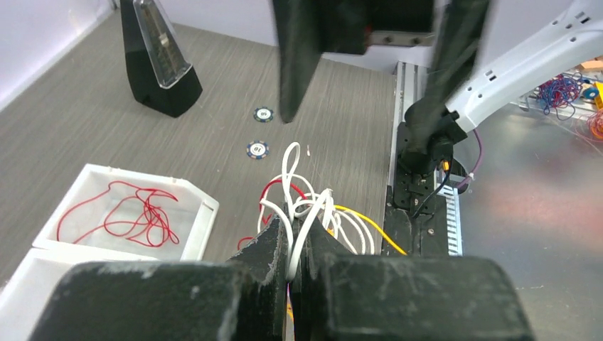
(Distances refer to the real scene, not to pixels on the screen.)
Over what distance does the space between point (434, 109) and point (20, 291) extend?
0.447 metres

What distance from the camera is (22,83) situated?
0.588 metres

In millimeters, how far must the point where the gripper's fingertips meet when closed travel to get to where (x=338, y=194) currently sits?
382

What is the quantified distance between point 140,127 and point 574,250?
30.81 inches

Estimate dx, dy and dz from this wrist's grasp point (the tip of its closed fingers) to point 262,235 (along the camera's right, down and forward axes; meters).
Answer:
(-0.010, 0.003, -0.049)

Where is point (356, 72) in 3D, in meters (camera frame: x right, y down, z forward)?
(0.128, -0.228, 0.711)

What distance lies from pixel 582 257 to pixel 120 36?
1.007 m

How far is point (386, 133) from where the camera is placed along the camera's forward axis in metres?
0.616

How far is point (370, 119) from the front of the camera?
24.88 inches

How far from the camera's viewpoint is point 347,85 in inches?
26.87

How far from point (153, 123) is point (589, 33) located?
2.117 feet

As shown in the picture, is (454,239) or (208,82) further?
(208,82)

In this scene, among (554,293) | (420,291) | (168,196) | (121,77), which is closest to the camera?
(420,291)

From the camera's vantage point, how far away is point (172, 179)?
0.418 metres

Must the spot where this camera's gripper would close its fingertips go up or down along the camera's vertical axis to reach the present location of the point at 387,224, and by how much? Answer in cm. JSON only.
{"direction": "down", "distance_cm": 6.8}

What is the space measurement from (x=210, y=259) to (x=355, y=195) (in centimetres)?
25.4

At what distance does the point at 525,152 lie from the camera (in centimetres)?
62.5

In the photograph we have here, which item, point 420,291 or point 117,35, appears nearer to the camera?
point 420,291

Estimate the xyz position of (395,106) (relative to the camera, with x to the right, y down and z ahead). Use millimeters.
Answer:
(203, -139, 662)

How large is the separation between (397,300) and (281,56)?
193 millimetres

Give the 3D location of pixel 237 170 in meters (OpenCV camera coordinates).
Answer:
(-0.110, -0.002, 0.530)

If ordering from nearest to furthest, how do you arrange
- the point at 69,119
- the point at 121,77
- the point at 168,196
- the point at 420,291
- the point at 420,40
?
1. the point at 420,291
2. the point at 420,40
3. the point at 168,196
4. the point at 69,119
5. the point at 121,77

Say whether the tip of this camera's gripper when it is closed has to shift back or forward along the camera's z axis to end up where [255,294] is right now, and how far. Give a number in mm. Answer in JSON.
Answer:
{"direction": "back", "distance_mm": 107}

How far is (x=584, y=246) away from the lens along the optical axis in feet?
1.690

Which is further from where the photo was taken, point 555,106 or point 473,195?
point 555,106

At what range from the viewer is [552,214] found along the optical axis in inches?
21.47

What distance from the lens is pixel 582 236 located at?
52.7cm
